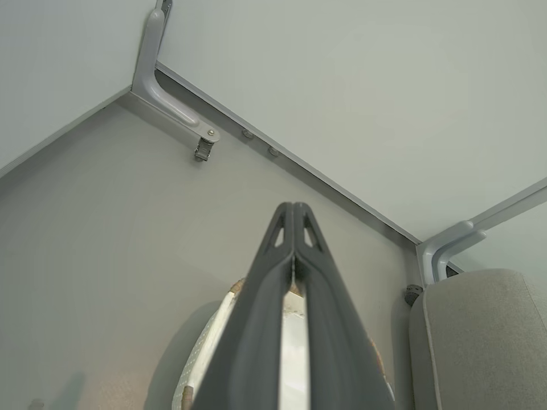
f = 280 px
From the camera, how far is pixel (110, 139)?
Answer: 59.6 cm
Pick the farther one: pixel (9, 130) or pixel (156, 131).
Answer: pixel (156, 131)
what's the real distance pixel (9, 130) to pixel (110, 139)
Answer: 24.5 cm
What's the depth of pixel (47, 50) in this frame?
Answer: 33.1 cm
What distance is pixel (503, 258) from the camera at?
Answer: 86.1 cm
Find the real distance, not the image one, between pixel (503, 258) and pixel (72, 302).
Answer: 114.0 cm
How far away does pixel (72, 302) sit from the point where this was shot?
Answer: 42.2 cm
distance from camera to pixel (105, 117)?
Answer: 61.4 cm
